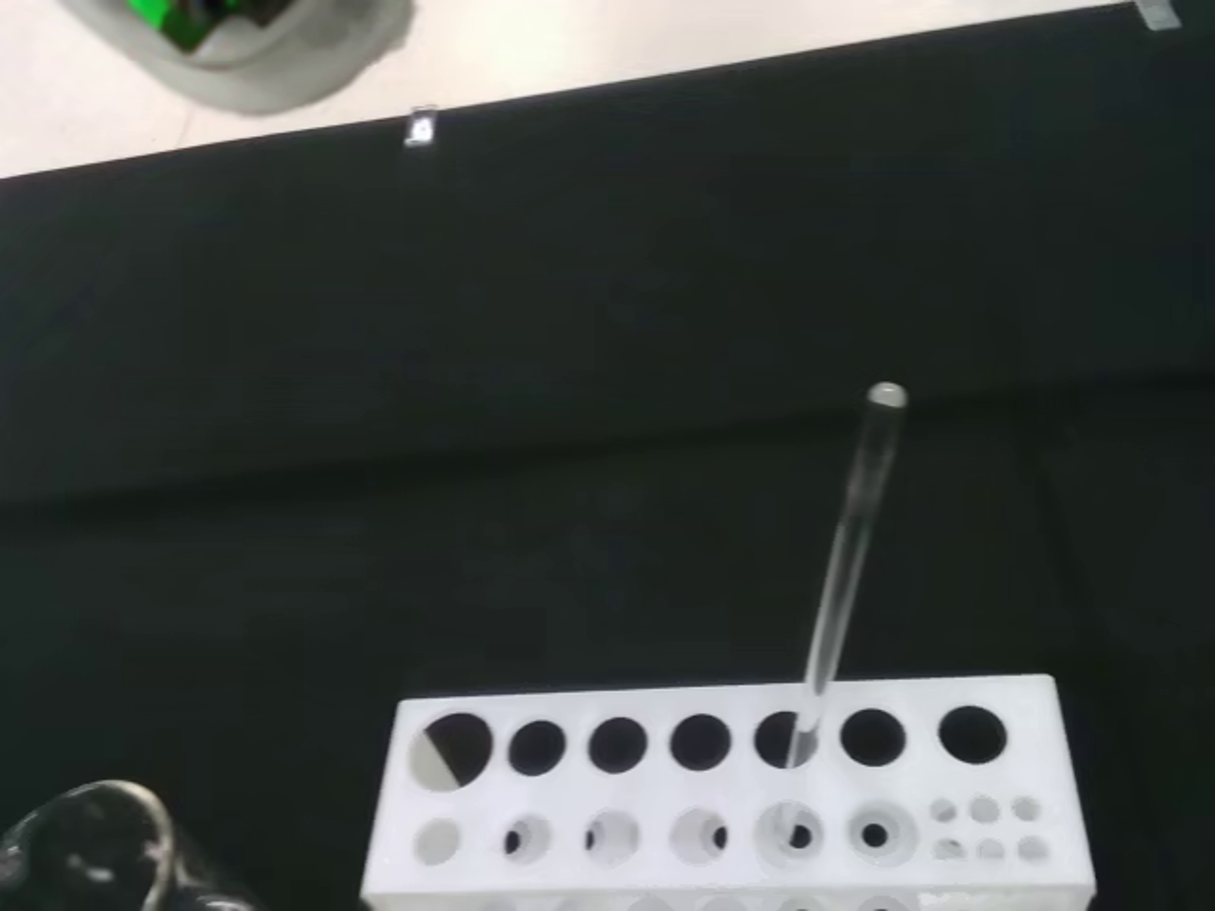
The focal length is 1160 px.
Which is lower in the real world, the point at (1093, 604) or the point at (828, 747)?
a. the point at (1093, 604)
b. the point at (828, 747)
a.
